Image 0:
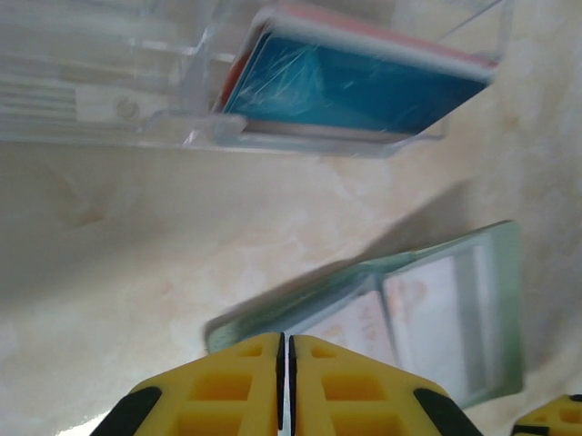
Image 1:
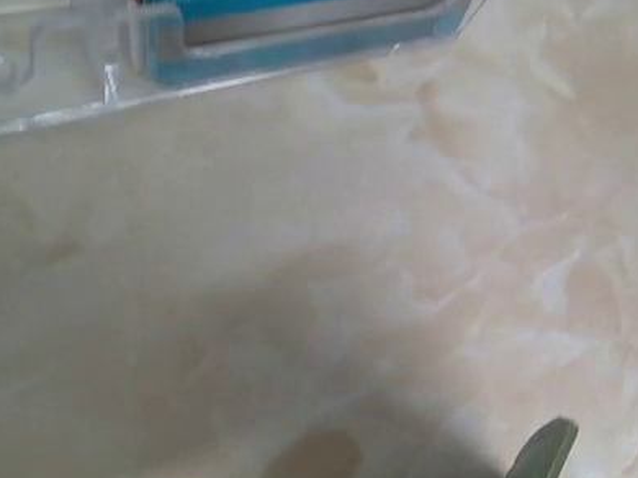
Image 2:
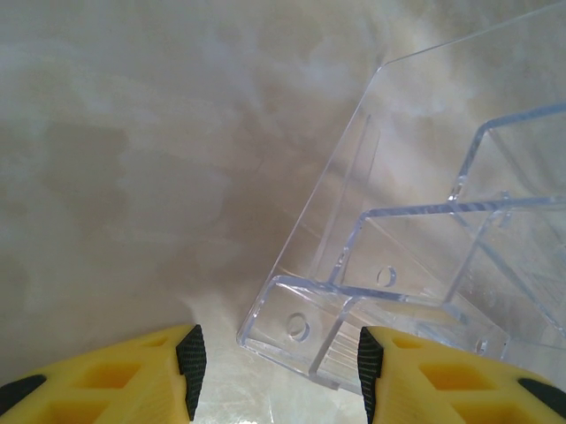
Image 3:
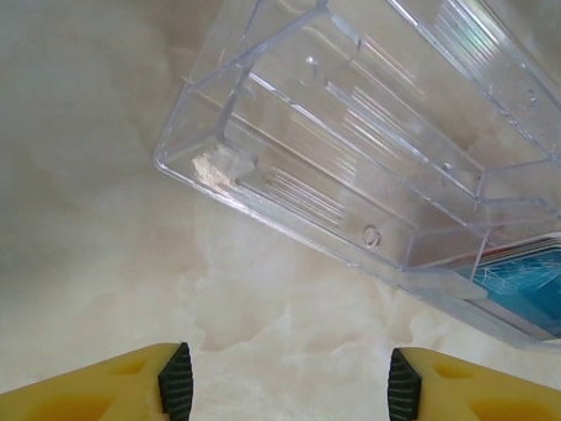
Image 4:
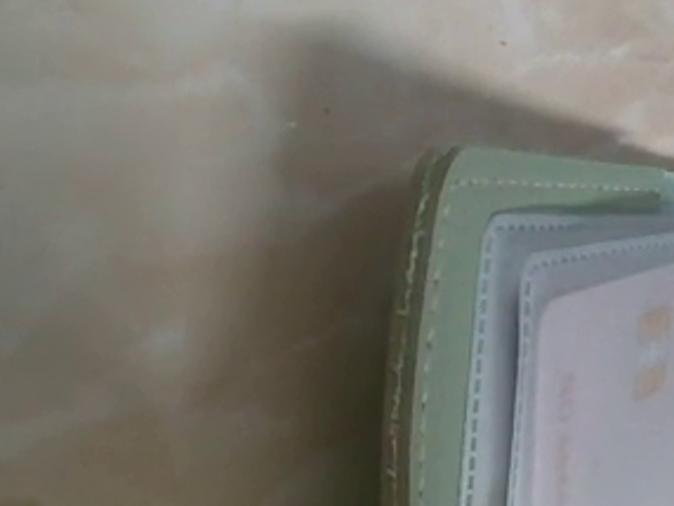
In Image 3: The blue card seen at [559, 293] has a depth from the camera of 16.9 centimetres.
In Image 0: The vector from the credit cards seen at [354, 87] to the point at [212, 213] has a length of 6.8 centimetres.
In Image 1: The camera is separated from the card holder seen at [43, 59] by 14.5 centimetres.
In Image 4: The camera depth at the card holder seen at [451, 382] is 9.1 centimetres.
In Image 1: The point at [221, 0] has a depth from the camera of 13.7 centimetres.
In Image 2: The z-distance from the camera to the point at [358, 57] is 11.3 centimetres.
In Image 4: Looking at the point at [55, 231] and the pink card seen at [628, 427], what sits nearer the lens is the point at [55, 231].
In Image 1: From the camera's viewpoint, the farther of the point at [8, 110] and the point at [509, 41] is the point at [509, 41].
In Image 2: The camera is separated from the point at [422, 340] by 7.9 centimetres.
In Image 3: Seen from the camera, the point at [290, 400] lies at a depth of 15.4 centimetres.
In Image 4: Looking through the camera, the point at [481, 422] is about 9.5 centimetres away.
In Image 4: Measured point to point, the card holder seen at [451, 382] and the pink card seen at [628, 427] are 3.7 centimetres apart.
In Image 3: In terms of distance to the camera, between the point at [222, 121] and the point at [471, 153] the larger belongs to the point at [471, 153].
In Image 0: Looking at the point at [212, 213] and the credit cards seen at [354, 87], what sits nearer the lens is the credit cards seen at [354, 87].
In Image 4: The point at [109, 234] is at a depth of 8.5 centimetres.
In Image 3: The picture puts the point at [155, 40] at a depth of 12.5 centimetres.
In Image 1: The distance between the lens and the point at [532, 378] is 17.7 centimetres.
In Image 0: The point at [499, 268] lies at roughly 21.6 centimetres from the camera.
